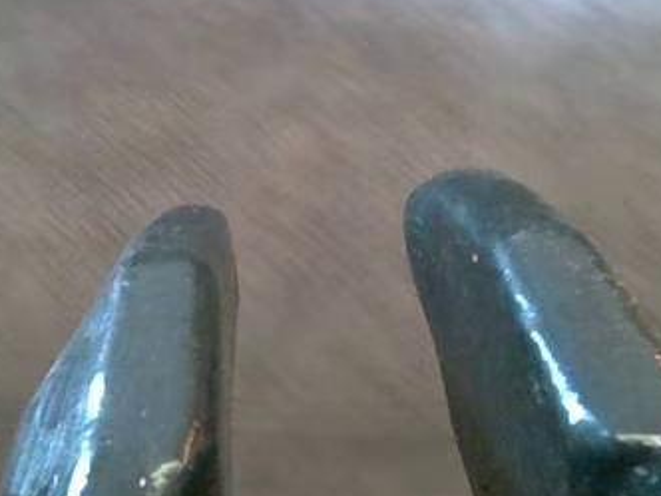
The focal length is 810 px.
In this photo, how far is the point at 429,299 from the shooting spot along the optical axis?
0.095 m

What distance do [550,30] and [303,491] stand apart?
0.202m

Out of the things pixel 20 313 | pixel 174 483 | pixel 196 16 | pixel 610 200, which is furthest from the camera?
pixel 196 16

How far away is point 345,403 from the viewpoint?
0.258 m

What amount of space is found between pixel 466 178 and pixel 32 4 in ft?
0.947

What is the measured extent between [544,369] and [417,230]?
0.125 feet

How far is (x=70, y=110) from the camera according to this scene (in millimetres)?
278

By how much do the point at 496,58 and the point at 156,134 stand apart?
0.133 meters

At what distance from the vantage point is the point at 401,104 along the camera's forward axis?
0.290 meters

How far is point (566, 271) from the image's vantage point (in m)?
0.070

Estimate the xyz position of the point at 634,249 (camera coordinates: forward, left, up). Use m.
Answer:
(0.275, -0.100, 0.000)

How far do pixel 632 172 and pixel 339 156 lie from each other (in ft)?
0.333

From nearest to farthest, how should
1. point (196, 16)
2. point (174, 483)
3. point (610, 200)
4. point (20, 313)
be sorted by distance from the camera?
point (174, 483) → point (20, 313) → point (610, 200) → point (196, 16)

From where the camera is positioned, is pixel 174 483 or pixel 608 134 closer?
pixel 174 483

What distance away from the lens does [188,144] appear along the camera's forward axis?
0.273 metres

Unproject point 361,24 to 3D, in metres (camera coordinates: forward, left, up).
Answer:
(0.318, -0.012, 0.089)

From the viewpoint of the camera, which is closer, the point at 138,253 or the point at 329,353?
the point at 138,253

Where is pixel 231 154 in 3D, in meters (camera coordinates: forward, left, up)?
(0.272, 0.034, 0.033)

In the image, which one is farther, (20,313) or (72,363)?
(20,313)

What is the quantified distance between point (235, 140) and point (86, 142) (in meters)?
0.052

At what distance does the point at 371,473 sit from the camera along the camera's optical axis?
0.267m

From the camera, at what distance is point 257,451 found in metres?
0.259

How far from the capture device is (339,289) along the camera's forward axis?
0.847ft
